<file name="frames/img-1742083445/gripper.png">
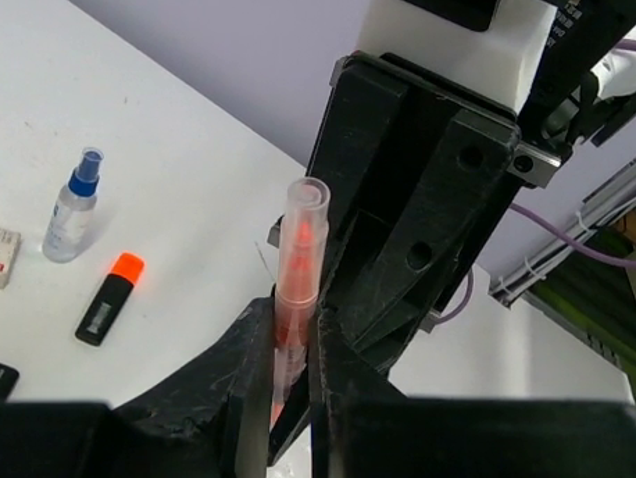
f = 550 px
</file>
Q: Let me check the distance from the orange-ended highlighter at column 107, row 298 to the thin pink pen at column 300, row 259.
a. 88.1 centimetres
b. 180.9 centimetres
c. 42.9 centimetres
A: c.
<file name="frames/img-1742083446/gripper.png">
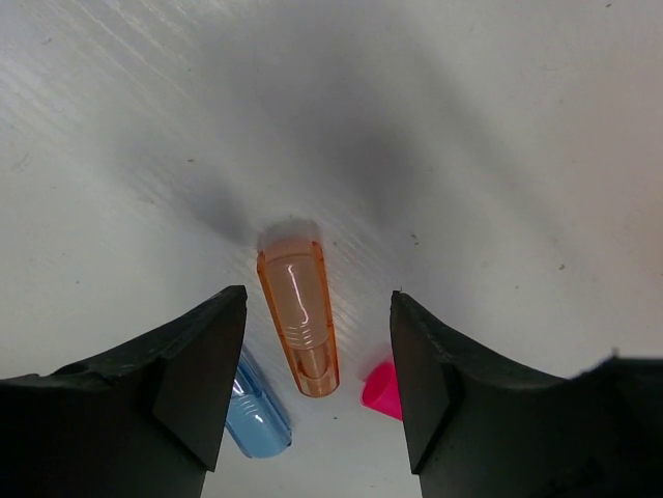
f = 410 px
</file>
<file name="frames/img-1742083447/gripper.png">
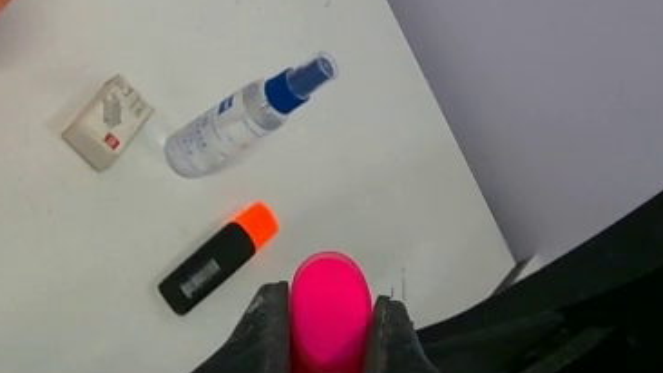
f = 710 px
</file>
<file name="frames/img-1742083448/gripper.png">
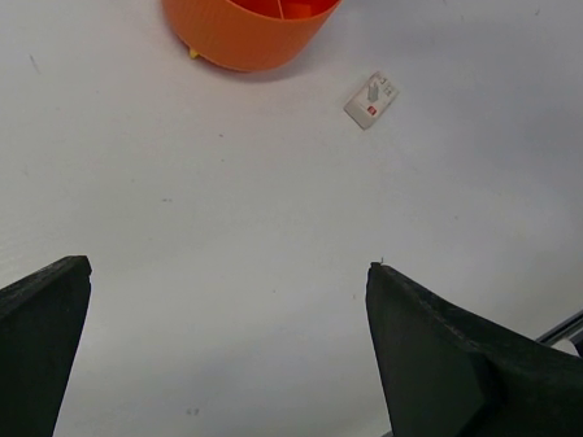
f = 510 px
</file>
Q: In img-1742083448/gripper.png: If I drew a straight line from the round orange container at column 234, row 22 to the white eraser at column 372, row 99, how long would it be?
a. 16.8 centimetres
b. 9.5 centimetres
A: a.
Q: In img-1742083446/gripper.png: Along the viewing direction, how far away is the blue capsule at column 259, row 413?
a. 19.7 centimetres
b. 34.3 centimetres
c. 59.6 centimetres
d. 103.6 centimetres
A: a.
